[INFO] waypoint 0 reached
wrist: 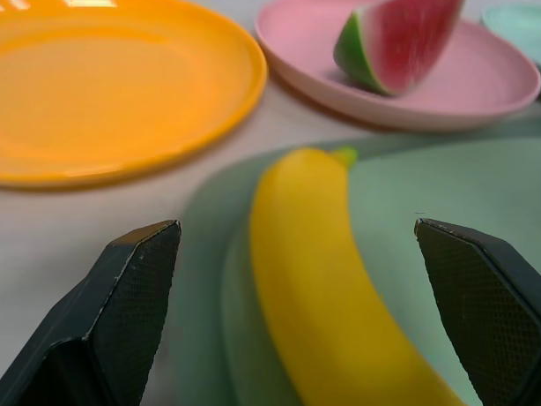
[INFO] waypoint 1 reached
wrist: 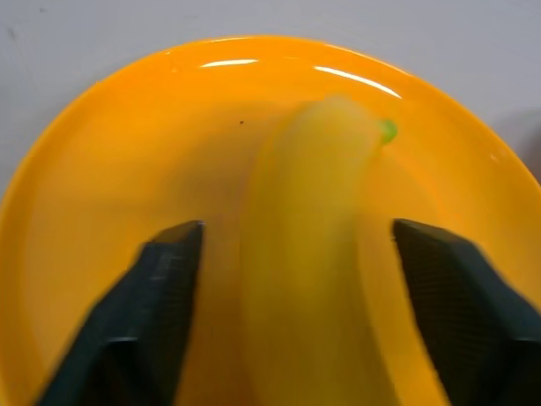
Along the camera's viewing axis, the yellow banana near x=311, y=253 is 9.1cm out.
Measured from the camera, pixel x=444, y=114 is 17.8cm away.
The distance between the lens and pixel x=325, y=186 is 10.3cm.
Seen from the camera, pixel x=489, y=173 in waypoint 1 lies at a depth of 17.2cm.
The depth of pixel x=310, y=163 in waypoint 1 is 10.6cm.
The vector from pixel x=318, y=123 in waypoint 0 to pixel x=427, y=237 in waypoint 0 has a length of 12.9cm.
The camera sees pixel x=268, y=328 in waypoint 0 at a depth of 10.9cm.
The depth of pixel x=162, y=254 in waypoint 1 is 7.3cm.
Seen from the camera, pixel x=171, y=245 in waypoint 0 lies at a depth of 9.3cm.
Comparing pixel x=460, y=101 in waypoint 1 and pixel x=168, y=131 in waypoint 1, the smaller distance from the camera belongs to pixel x=168, y=131 in waypoint 1.
